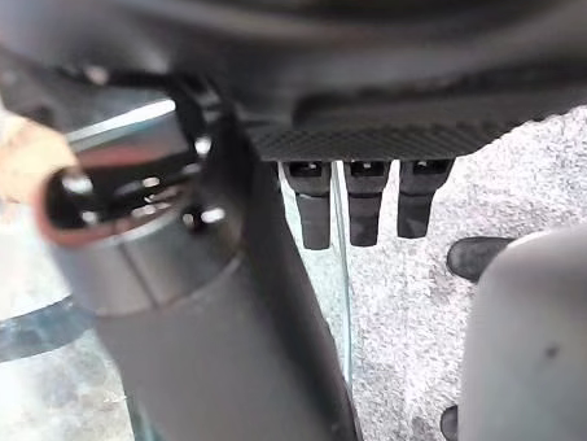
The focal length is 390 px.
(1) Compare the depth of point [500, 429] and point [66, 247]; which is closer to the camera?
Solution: point [66, 247]
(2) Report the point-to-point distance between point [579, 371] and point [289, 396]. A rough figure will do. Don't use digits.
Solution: six centimetres
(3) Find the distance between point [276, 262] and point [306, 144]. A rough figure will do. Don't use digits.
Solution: two centimetres
